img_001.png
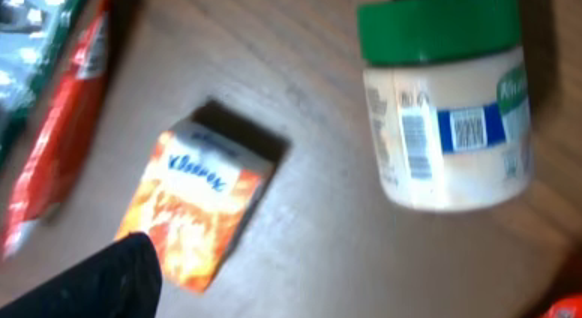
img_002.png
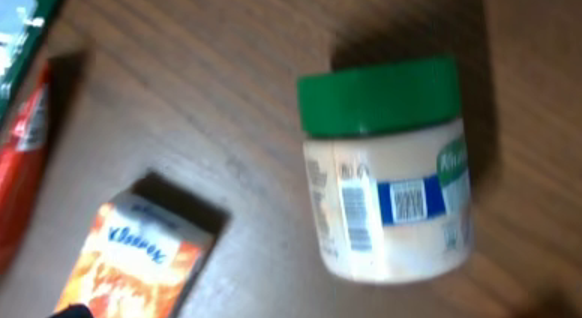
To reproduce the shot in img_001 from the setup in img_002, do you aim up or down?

Down

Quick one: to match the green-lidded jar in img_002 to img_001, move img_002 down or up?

Up

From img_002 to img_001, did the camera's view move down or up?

Down

